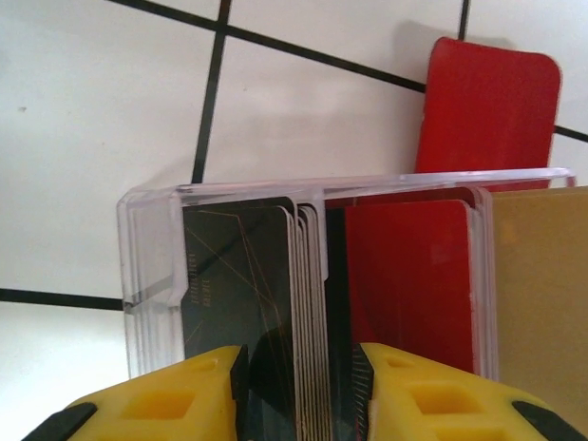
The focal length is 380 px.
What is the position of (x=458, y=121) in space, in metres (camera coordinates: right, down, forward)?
(0.065, -0.039, 0.148)

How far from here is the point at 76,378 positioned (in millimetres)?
119

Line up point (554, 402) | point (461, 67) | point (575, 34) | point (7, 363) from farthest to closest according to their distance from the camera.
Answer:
point (575, 34), point (461, 67), point (7, 363), point (554, 402)

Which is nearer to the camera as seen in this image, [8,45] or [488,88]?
[8,45]

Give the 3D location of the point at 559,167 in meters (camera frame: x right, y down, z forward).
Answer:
(0.127, -0.025, 0.179)

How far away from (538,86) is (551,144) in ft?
0.08

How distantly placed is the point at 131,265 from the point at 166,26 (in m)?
0.08

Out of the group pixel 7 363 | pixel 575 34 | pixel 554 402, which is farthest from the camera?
pixel 575 34

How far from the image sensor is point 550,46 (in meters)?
0.18

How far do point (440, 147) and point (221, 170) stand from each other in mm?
85

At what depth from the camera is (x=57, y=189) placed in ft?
0.39

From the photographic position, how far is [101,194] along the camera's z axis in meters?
0.12

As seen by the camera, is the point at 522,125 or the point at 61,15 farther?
the point at 522,125

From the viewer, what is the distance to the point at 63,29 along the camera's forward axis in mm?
118

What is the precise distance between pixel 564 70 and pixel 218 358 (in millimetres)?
205

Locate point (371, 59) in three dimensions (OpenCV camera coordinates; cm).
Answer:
(3.1, -6.4, 15.0)

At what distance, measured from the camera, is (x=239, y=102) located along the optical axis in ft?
0.44

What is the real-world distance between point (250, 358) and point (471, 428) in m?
0.05

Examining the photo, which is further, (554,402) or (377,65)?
(377,65)

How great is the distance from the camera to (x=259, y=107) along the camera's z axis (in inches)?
5.39

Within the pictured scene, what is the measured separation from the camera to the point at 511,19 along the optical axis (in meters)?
0.17

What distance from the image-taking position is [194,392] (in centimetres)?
6.9

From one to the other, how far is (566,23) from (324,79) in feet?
0.43
